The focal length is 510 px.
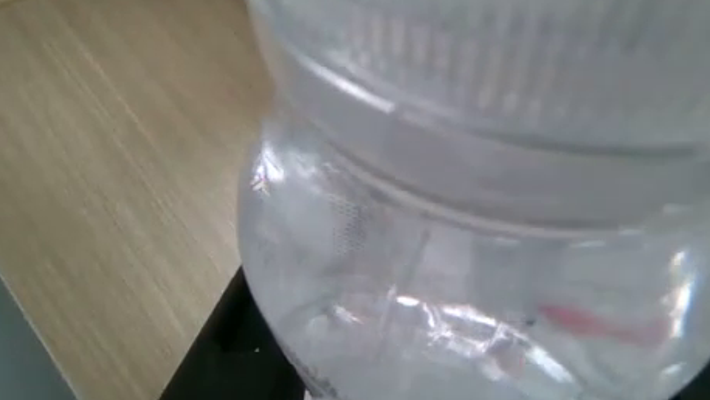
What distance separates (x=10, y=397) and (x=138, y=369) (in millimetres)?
713

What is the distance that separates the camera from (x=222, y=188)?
13.49 inches

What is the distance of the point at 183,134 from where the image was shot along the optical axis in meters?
0.36

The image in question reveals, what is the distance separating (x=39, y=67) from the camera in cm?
38.3

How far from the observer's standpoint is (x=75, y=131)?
359mm

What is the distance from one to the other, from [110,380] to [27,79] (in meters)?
0.23

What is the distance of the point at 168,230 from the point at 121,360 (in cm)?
8.1

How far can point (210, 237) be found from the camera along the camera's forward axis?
32.6 centimetres

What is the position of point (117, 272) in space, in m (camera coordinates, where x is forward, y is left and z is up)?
(0.314, 0.142, -0.044)

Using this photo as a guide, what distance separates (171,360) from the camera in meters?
0.29

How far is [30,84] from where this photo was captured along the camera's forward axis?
0.38 metres

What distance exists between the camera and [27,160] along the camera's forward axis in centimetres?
34.8

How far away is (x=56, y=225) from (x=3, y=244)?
0.03 metres

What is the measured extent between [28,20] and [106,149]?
0.13m

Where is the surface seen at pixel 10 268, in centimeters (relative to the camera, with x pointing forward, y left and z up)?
(31.4, 20.4, -4.1)

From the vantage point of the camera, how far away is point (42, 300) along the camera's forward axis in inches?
12.02

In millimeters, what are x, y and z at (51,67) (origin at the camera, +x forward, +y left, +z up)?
(383, 216, 95)

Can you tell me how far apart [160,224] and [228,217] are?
0.138 feet
